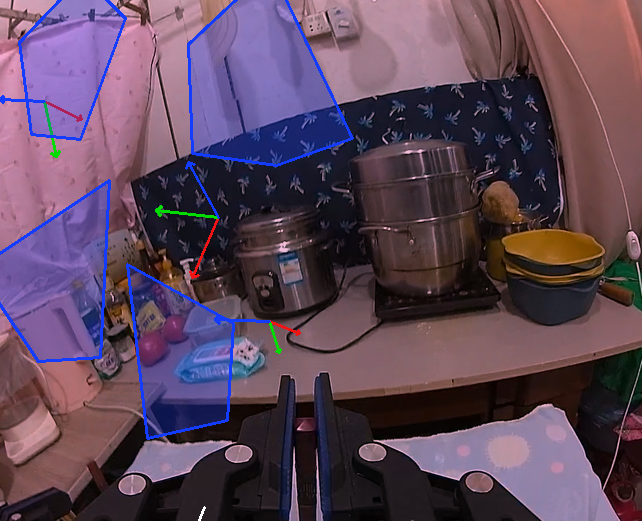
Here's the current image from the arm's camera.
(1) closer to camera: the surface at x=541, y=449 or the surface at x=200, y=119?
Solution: surface at x=541, y=449
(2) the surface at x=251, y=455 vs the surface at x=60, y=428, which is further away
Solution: surface at x=60, y=428
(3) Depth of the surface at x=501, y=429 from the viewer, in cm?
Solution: 40.1
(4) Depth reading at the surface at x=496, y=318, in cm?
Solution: 65.3
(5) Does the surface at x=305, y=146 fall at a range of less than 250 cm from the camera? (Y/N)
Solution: Y
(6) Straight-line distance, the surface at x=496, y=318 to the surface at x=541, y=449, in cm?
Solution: 34.6
